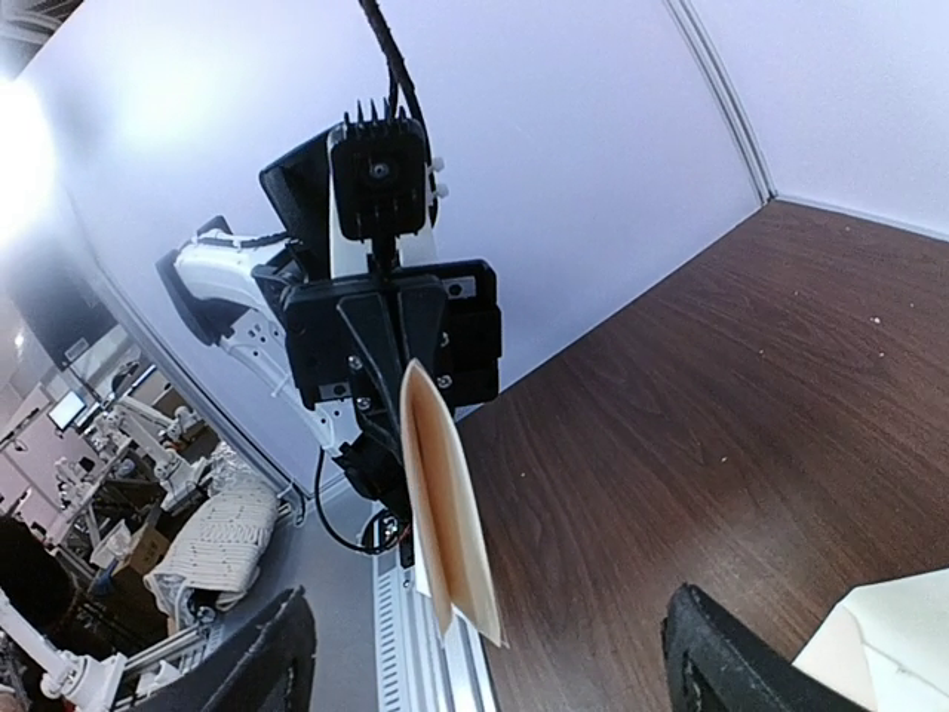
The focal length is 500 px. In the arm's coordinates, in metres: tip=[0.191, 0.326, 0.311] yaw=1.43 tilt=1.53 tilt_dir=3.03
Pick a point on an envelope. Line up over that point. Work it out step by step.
Envelope: at (862, 651)
Where the gripper would land: below the picture
Gap right in the picture ≈ 0.112 m
Gap up in the picture ≈ 0.057 m
Picture right, in the arm's axes = (cos(yaw), sin(yaw)) = (cos(1.43), sin(1.43)) = (0.140, 0.990)
Picture up, in the arm's axes = (-sin(yaw), cos(yaw)) = (-0.990, 0.140)
Move = gap right * picture right + gap up * picture up = 0.112 * (0.140, 0.990) + 0.057 * (-0.990, 0.140) = (-0.041, 0.119) m
Goal = tip + move = (0.191, 0.326) + (-0.041, 0.119) = (0.150, 0.445) m
Distance to move = sqrt((-0.041)^2 + 0.119^2) = 0.126 m
Lined up before moving (within 0.02 m)? 0.126 >= 0.02, so no
